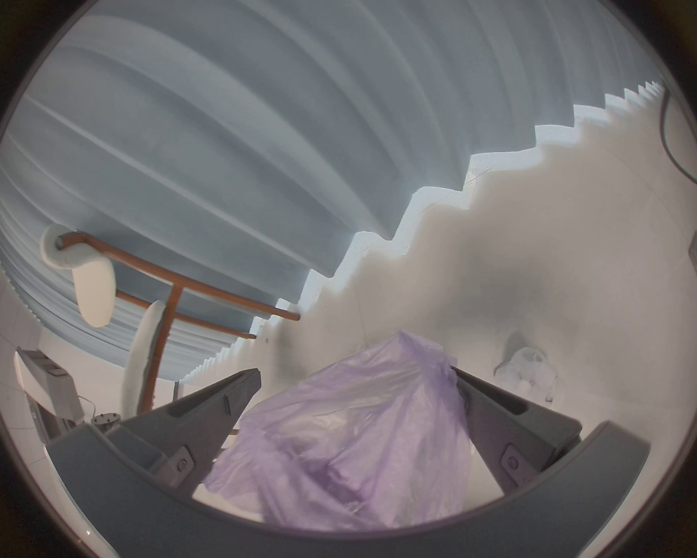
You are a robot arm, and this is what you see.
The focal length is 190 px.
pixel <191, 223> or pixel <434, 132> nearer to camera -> pixel <434, 132>
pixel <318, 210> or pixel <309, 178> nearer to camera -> pixel <309, 178>
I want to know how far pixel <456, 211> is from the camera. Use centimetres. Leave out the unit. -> 36.9
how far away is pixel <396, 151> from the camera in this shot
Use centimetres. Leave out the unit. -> 35.5
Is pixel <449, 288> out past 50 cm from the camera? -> no
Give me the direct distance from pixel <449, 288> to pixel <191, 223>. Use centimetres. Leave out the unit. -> 59.6
